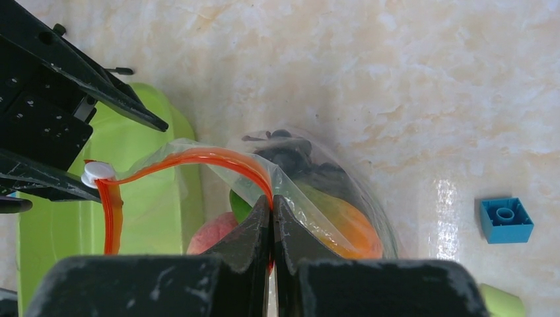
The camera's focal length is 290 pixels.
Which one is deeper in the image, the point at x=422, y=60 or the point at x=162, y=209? The point at x=162, y=209.
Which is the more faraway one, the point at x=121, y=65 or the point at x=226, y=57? The point at x=121, y=65.
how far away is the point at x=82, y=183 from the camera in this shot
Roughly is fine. About 17 cm.
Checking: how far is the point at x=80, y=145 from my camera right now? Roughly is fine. About 21 cm.
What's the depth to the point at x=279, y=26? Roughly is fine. About 37 cm.
